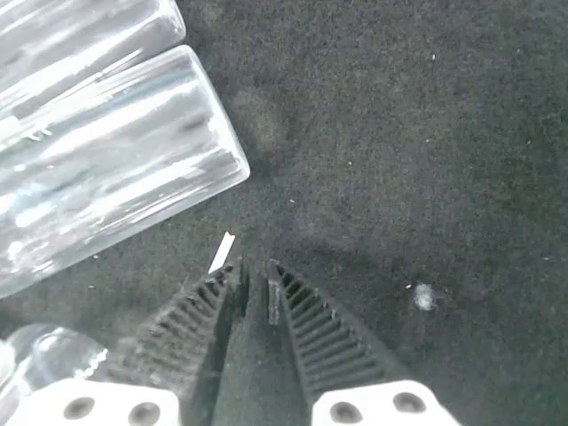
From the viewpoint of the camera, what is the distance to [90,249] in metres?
0.14

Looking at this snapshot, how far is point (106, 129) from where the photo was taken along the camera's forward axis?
134mm

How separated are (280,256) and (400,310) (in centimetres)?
4.5

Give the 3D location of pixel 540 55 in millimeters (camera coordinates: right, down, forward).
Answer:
(93, -54, 143)

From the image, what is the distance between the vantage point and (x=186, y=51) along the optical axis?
0.14 m

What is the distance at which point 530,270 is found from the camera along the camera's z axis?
5.49 inches

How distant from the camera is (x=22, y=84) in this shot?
13.9 cm

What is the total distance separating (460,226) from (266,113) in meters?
0.08

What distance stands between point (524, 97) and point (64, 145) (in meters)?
0.16

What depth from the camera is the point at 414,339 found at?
139 mm

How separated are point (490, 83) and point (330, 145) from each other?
0.06 m

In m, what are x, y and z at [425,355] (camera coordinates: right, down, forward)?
(0.050, 0.050, 0.138)

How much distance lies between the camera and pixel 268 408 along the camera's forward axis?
137 mm

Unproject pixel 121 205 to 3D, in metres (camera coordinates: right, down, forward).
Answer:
(-0.054, -0.001, 0.138)

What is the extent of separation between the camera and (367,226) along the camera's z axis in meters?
0.14

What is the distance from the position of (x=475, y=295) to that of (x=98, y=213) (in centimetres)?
13.2

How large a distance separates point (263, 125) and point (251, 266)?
1.97 inches

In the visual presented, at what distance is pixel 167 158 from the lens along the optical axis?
137 millimetres
